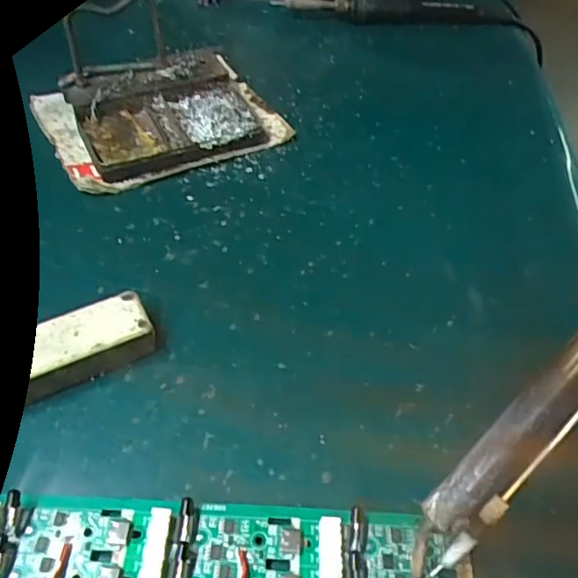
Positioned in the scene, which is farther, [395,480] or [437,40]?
[437,40]

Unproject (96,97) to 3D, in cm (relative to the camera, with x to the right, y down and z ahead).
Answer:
(-12.7, -12.6, 37.4)

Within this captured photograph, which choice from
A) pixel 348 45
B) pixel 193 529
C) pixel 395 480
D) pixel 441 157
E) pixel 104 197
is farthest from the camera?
pixel 348 45

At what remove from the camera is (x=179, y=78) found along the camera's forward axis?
39.8cm

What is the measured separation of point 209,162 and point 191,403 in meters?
0.177

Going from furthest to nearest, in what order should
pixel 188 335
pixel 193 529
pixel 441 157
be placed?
1. pixel 441 157
2. pixel 188 335
3. pixel 193 529

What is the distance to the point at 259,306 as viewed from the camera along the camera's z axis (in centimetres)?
29.6

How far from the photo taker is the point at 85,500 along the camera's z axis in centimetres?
22.0

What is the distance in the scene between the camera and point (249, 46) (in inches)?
19.13

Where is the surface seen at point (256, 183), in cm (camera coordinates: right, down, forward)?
(-2.1, -6.7, 36.1)

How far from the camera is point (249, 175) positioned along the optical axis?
365 millimetres

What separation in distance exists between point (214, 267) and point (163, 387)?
0.078 metres

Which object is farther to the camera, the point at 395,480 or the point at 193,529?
the point at 395,480

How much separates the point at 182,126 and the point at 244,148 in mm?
46

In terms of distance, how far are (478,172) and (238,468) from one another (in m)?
0.256

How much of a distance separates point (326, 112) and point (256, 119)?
57mm

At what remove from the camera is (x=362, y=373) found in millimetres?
272

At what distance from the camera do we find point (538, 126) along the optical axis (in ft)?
1.353

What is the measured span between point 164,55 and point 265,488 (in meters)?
0.306

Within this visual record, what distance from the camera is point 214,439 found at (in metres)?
0.244

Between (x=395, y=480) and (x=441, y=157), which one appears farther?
(x=441, y=157)

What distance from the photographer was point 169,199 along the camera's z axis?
13.66 inches

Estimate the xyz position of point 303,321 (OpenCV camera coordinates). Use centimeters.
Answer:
(0.7, 1.7, 29.0)
